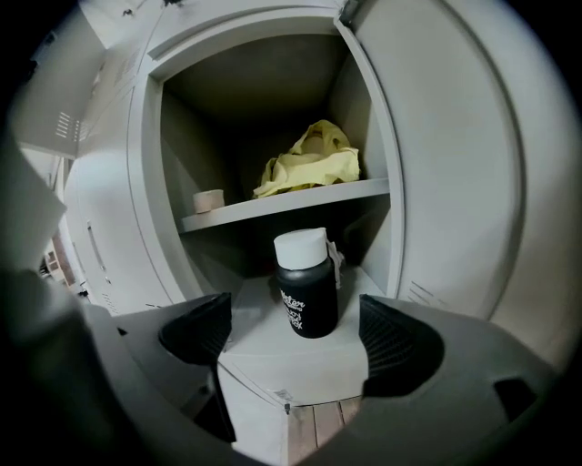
Quick check: how far is the small tape roll @ [208, 199] from the surface at [186, 310]? Tell me briefly. -> That's roughly 149 mm.
depth of the small tape roll @ [208, 199]
Tell me briefly. -> Its depth is about 160 mm.
What's the length of the vector from the surface at [196, 138] to the cup @ [306, 284]? Tell me briefly. -> Roughly 329 mm in a straight line.
How far is the surface at [202, 186] from the open locker @ [273, 338]? Tell me briefly. -> About 302 mm apart.
Which has the larger distance to the camera, the surface at [383, 274] or the open locker @ [273, 338]? Tell me briefly. -> The surface at [383, 274].
Tell me the distance between the camera and the surface at [196, 138]. Tell me briefly. -> Roughly 213 mm from the viewpoint.
What's the distance from my viewpoint to the cup @ [306, 284]? Tell me briefly. -> That's 154 mm.
